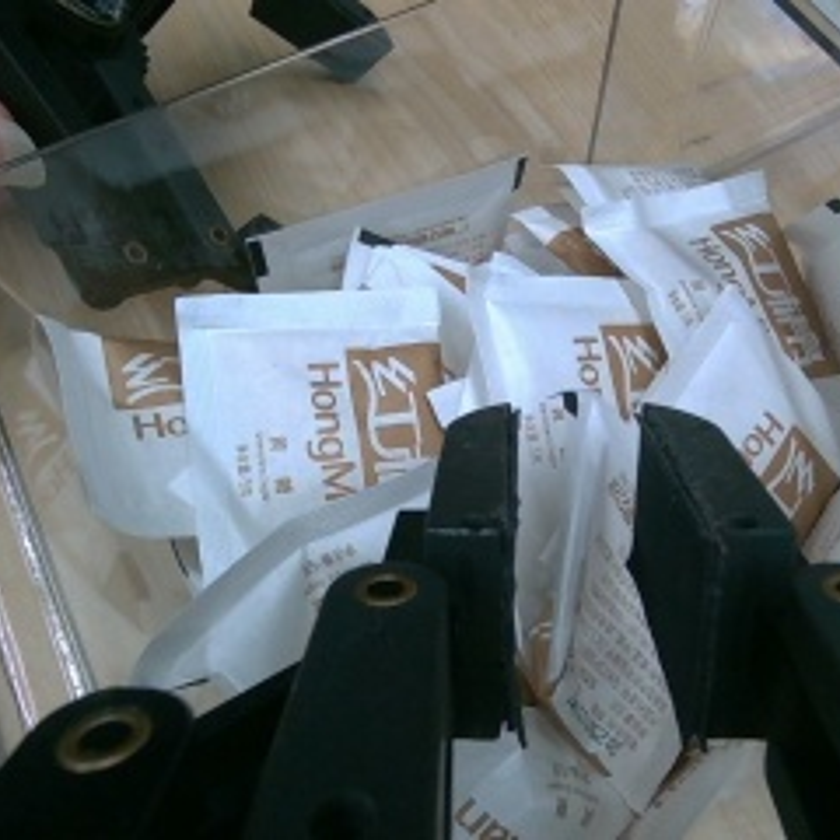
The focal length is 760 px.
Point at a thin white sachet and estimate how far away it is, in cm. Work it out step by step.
Pixel: (316, 362)
Endpoints: (194, 440), (434, 420)
Size in the image = √((434 − 194)² + (440 − 420)²) = 241 px
Physical size ≈ 4.3 cm
Distance from the camera = focal length × physical size / size in the image = 760 × 4.3 / 241 = 13.6 cm
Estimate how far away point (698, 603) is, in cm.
7.7
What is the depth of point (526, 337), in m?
0.148
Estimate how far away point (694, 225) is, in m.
0.178
